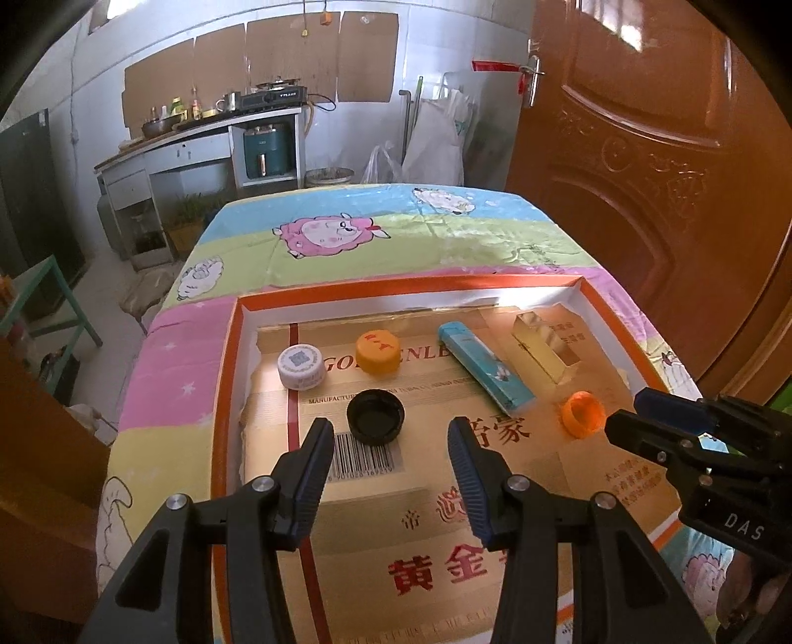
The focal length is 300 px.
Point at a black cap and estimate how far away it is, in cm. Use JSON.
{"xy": [375, 415], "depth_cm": 16.1}
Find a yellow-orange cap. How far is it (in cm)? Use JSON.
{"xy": [377, 352], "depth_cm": 19.1}
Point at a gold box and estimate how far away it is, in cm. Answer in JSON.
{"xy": [540, 353], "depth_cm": 20.3}
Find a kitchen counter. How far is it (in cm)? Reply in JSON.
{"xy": [208, 139], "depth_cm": 96.9}
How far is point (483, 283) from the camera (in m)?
0.231
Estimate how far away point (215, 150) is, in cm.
103.5
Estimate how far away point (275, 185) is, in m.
1.332
